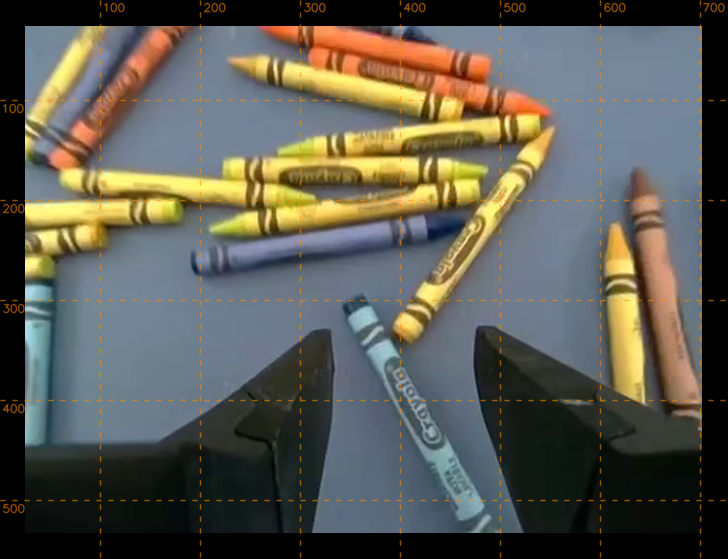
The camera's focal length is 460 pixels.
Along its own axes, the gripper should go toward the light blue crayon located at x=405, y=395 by 0 cm to the right and 3 cm down.
